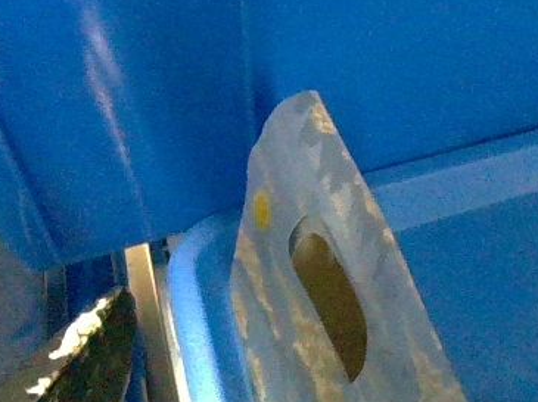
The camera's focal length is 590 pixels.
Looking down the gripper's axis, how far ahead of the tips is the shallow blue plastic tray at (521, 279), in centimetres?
16.9 centimetres
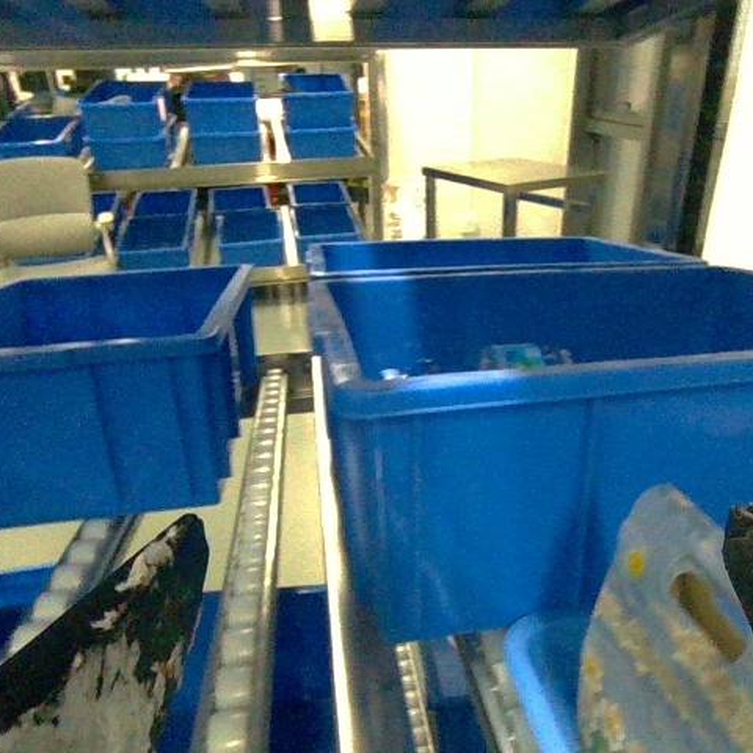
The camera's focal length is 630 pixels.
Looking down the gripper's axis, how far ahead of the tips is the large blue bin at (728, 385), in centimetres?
23.5 centimetres
